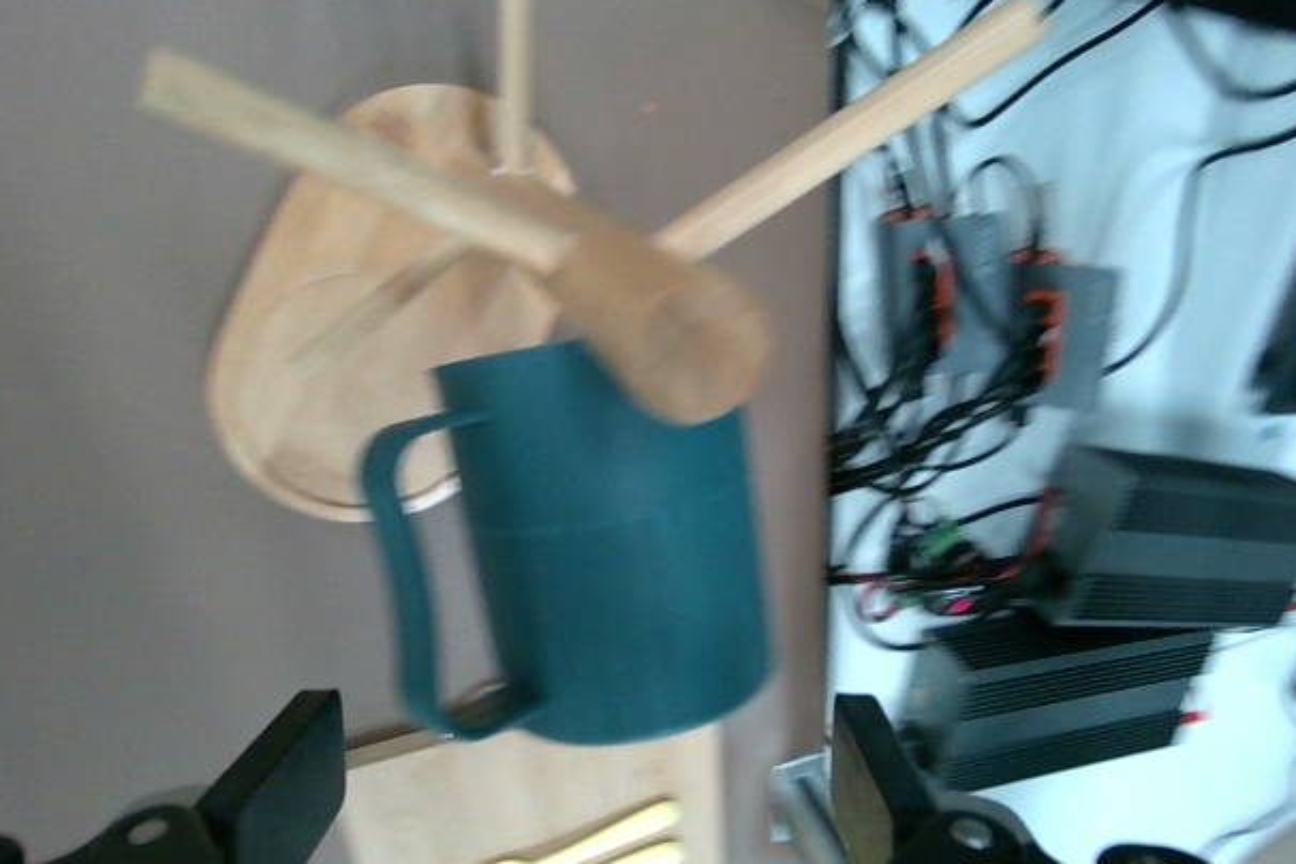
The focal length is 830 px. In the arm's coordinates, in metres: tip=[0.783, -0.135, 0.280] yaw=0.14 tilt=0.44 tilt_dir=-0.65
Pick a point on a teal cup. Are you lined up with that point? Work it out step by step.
Teal cup: pixel (602, 548)
Going straight down, the gripper lands at: (550, 648)
Error right in the image ≈ 0.013 m
Error up in the image ≈ 0.023 m
Image right, in the arm's axes = (cos(yaw), sin(yaw)) = (cos(0.14), sin(0.14)) = (0.990, 0.140)
Image up, in the arm's axes = (-sin(yaw), cos(yaw)) = (-0.140, 0.990)
Move = error right · image right + error up · image up = 0.013 · (0.990, 0.140) + 0.023 · (-0.140, 0.990) = (0.010, 0.025) m
Target = tip + move = (0.783, -0.135) + (0.010, 0.025) = (0.793, -0.110) m
Length of the move = √(0.010² + 0.025²) = 0.027 m
Lined up (within 0.02 m)? 0.027 ≥ 0.02, so no
